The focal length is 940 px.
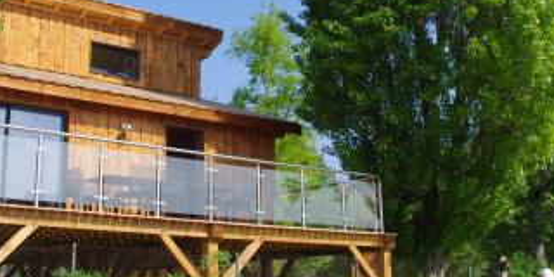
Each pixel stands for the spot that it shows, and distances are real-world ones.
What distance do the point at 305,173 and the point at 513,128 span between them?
4456 millimetres

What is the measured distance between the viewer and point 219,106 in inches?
817

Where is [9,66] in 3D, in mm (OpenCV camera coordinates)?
(-5337, -1434, 18633)

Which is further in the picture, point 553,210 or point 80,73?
point 553,210

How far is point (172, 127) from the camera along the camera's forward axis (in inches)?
768

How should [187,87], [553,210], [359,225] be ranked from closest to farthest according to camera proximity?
[359,225]
[187,87]
[553,210]

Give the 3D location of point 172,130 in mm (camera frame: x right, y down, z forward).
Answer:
(-2184, -165, 19560)

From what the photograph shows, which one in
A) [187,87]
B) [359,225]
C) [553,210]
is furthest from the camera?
[553,210]

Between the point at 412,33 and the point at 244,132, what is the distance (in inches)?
166

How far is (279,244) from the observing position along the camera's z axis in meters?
18.3

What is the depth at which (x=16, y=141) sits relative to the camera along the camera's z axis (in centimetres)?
1409

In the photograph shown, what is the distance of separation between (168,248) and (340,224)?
406cm

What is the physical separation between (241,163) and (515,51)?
19.8ft

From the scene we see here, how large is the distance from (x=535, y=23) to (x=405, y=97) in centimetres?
312

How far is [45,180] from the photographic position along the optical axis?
47.3ft

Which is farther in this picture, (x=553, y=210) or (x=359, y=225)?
(x=553, y=210)

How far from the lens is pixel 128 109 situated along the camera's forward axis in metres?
18.7

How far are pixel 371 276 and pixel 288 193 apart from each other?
8.03ft

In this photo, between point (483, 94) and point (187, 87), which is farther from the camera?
point (187, 87)

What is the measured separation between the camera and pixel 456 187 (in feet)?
63.9

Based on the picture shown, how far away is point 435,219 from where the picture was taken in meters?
19.9

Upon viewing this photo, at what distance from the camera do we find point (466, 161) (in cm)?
1954

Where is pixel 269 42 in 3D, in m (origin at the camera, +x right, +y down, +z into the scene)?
(-0.29, -3.54, 34.42)
